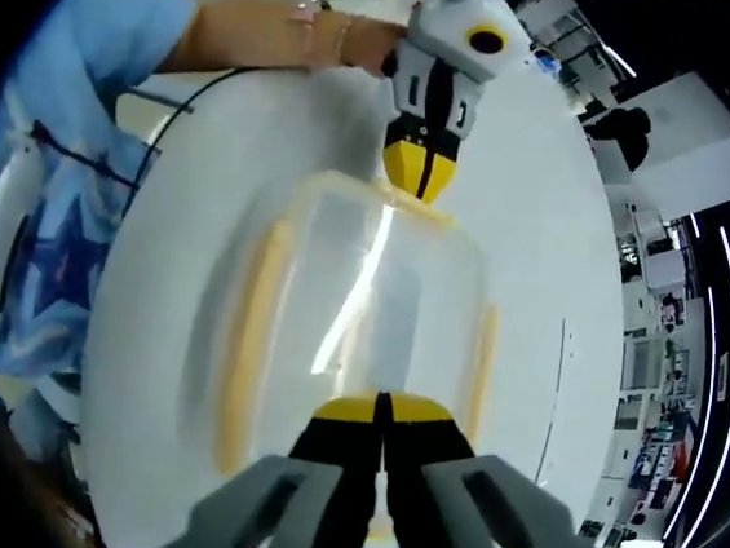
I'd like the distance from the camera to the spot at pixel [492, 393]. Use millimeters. 258
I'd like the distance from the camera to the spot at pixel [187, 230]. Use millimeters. 164
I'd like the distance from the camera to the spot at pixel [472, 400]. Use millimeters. 244
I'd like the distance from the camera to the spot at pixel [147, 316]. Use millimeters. 141
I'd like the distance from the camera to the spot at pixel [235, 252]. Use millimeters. 178
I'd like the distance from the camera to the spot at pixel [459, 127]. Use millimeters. 174
